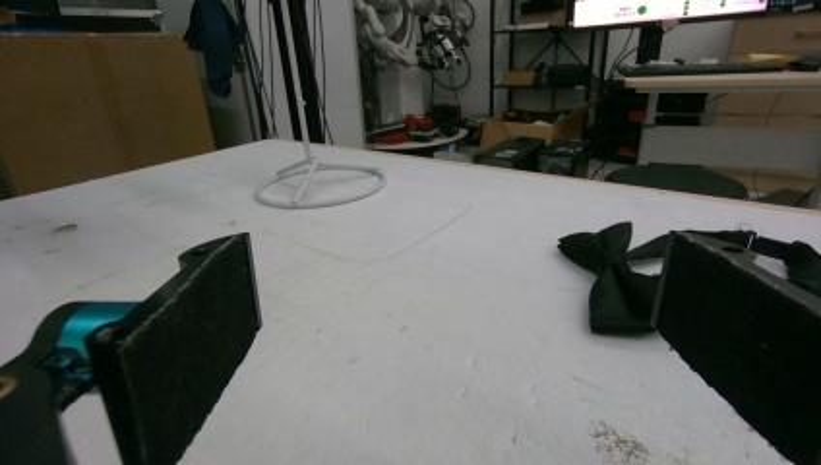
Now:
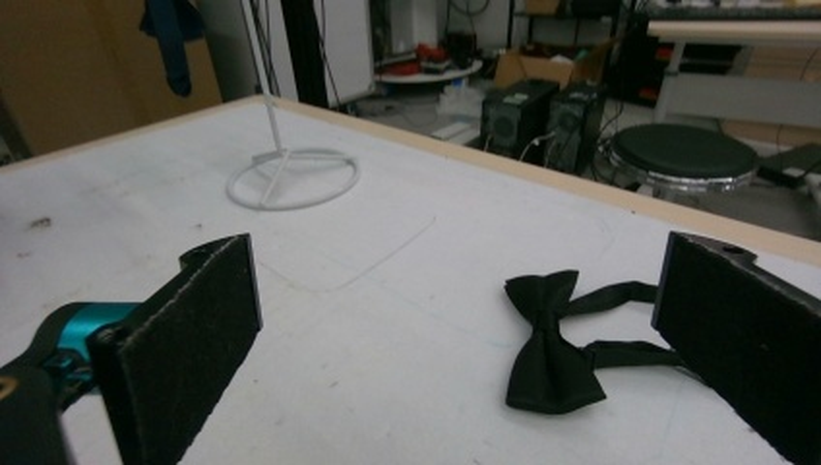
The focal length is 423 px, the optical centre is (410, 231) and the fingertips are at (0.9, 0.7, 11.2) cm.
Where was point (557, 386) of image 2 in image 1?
[639, 308]
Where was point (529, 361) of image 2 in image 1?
[606, 289]
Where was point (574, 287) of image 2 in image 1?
[630, 238]
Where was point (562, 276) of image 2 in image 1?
[616, 228]
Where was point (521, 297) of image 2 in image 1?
[578, 249]
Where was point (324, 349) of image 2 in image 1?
[385, 303]
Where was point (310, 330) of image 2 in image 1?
[367, 290]
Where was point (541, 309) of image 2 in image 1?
[603, 252]
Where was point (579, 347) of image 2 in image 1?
[653, 275]
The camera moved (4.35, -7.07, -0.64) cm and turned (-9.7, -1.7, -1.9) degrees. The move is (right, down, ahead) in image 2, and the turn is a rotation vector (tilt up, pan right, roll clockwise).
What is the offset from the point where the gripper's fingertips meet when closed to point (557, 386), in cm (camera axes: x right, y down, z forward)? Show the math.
In image 1: (639, 308)
Lens distortion: small
Without the rotation = (639, 308) rotated by (9.7, 1.7, 1.9) degrees = (650, 244)
Parallax in y = 244 - 386 = -142 px
Pixels from centre = 244 - 231 = 13 px
Depth = (focal length * move down - pixels from centre * move ahead) / parallax = (423 * (-7.07) - 13 * (-0.64)) / (-142) = (-2990.61 - (-8.32)) / (-142) = -2982.29 / (-142) = 21.0 cm
Right of the camera = (x - centre x) * depth / focal length = (557 - 410) * 21.0 / 423 = 7.3 cm
Down from the camera = (y - centre y) * depth / focal length = (386 - 231) * 21.0 / 423 = 7.7 cm
From the fingertips = (right, down, depth) - fingertips = (7.3, 7.7, 21.0) - (0.9, 0.7, 11.2) = (6.4, 7.0, 9.8) cm
Between the fingers? no
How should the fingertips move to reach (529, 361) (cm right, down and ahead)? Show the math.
In image 1: (606, 289)
Lens distortion: small
Without the rotation = (606, 289) rotated by (9.7, 1.7, 1.9) degrees = (619, 224)
Parallax in y = 224 - 361 = -137 px
Pixels from centre = 224 - 231 = -7 px
Depth = (focal length * move down - pixels from centre * move ahead) / parallax = (423 * (-7.07) - (-7) * (-0.64)) / (-137) = (-2990.61 - 4.48) / (-137) = -2995.09 / (-137) = 21.9 cm
Right of the camera = (x - centre x) * depth / focal length = (529 - 410) * 21.9 / 423 = 6.2 cm
Down from the camera = (y - centre y) * depth / focal length = (361 - 231) * 21.9 / 423 = 6.7 cm
From the fingertips = (right, down, depth) - fingertips = (6.2, 6.7, 21.9) - (0.9, 0.7, 11.2) = (5.3, 6.0, 10.7) cm
Between the fingers? no
